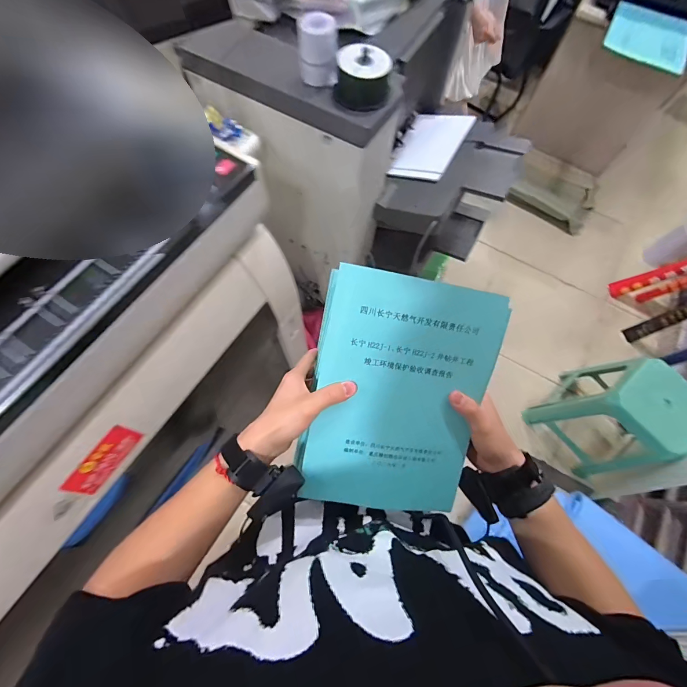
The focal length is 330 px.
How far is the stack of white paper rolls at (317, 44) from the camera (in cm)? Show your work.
Opposite edges: (317, 11), (317, 87)
True size ≈ 17.3 cm
Size in the image = 87 - 11 = 76 px
Depth = focal length · true size / size in the image = 330 · 17.3 / 76 = 75.1 cm
